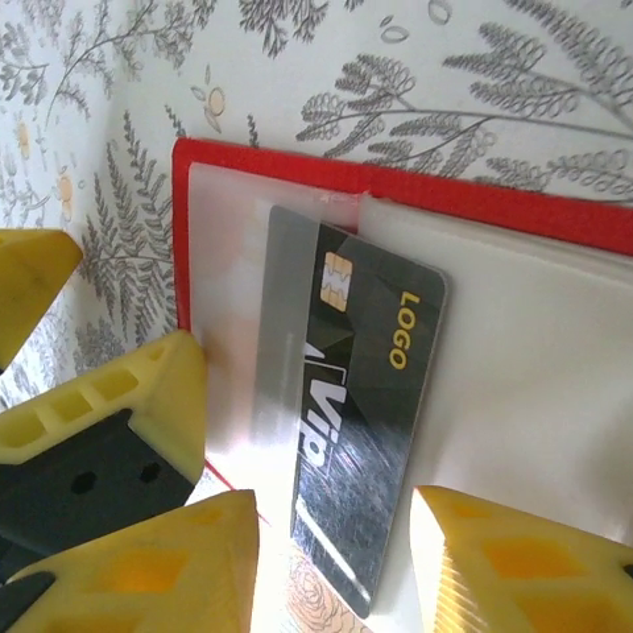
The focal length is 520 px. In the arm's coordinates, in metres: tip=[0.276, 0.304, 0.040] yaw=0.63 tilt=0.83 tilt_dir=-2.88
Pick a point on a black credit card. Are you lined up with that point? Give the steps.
Black credit card: pixel (359, 396)
Spot straight below the gripper: (409, 471)
Gap right in the image: about -0.014 m
Gap up in the image: about 0.014 m
Image right, in the arm's axes = (cos(yaw), sin(yaw)) = (cos(0.63), sin(0.63)) = (0.808, 0.589)
Image up, in the arm's axes = (-sin(yaw), cos(yaw)) = (-0.589, 0.808)
Move = gap right * image right + gap up * image up = -0.014 * (0.808, 0.589) + 0.014 * (-0.589, 0.808) = (-0.020, 0.003) m
New position = tip + move = (0.276, 0.304) + (-0.020, 0.003) = (0.256, 0.307) m
Length of the move = sqrt((-0.020)^2 + 0.003^2) = 0.02022 m
Lined up (within 0.02 m)? 0.02022 >= 0.02, so no
